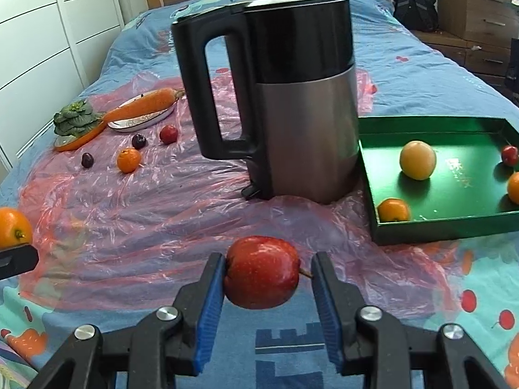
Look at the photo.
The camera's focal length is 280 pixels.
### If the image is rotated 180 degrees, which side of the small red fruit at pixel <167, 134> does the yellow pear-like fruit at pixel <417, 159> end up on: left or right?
left

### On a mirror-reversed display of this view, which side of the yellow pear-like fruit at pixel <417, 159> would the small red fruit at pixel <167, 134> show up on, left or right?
right

